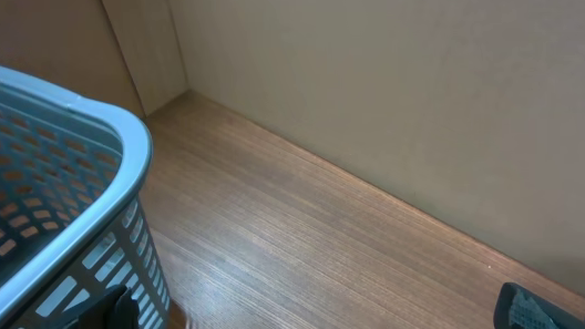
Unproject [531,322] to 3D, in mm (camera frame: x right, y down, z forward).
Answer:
(53, 35, 74)

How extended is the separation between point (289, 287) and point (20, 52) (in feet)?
1.59

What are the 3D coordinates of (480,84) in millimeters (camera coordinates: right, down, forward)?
(216, -92, 402)

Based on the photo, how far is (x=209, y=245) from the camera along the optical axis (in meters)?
0.53

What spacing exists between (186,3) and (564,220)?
0.66 meters

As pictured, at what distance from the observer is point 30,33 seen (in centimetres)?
51.4

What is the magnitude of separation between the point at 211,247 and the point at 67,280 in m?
0.30

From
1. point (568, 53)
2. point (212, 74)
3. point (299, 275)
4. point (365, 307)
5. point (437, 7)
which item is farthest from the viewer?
point (212, 74)

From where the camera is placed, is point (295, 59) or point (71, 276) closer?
point (71, 276)

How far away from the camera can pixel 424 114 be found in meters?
0.47

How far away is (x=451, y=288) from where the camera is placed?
476mm

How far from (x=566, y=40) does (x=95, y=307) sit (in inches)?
16.50

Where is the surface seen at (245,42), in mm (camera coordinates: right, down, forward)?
(-76, -198, 596)

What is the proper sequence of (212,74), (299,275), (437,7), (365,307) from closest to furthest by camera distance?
(437,7) → (365,307) → (299,275) → (212,74)

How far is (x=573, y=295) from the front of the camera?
46.4 cm

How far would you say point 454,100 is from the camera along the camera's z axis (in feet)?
1.42

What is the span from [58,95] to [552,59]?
1.496ft

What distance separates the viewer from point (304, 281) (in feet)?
1.60

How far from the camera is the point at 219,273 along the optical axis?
0.50m

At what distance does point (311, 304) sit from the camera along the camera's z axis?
46.6 cm

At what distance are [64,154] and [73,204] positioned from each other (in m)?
0.11

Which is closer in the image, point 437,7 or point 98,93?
point 437,7

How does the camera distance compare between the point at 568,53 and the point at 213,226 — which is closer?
the point at 568,53
